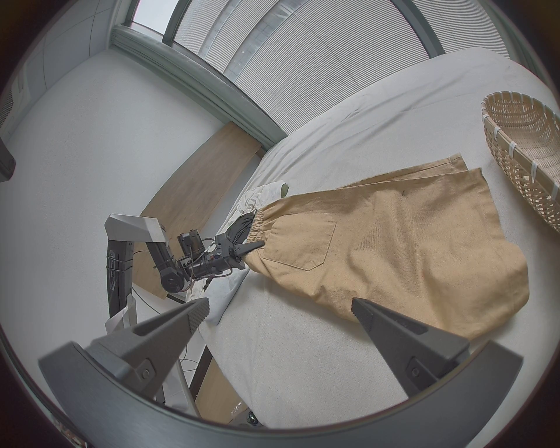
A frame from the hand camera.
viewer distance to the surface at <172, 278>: 12.0 in
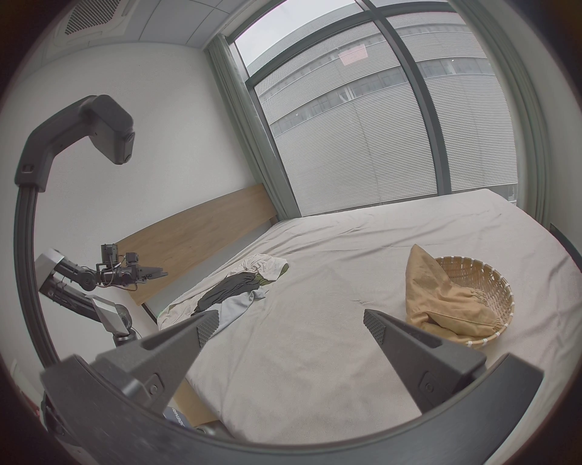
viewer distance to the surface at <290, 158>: 59.6 in
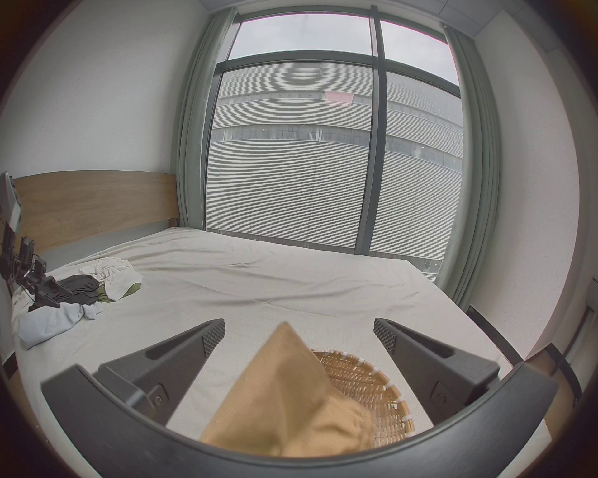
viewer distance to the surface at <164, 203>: 43.2 in
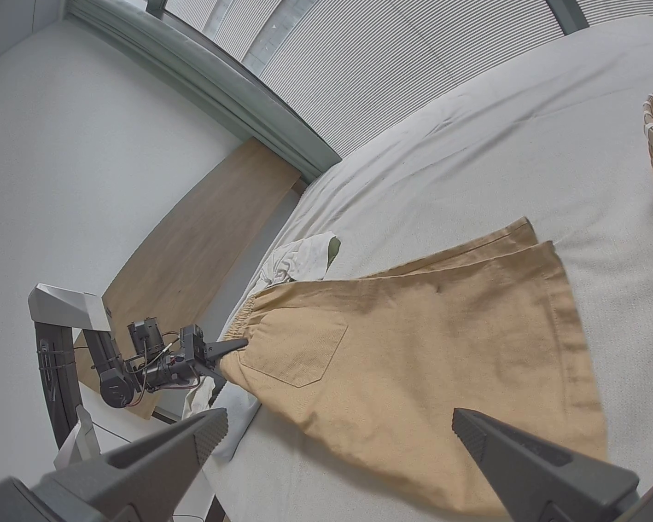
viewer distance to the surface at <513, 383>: 5.2 in
